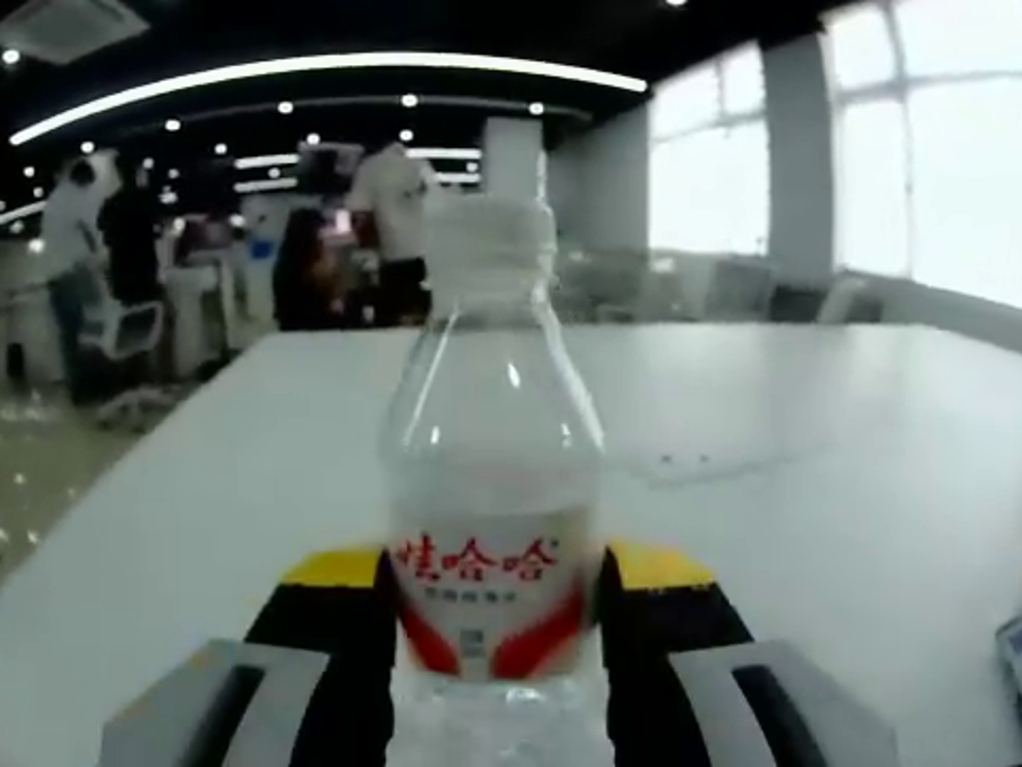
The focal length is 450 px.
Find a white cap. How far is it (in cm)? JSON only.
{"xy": [486, 240], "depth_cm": 9.0}
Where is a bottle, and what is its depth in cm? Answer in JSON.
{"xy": [509, 619], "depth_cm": 8.4}
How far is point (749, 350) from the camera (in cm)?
73.2
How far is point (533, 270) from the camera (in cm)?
9.2
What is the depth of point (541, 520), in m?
0.084
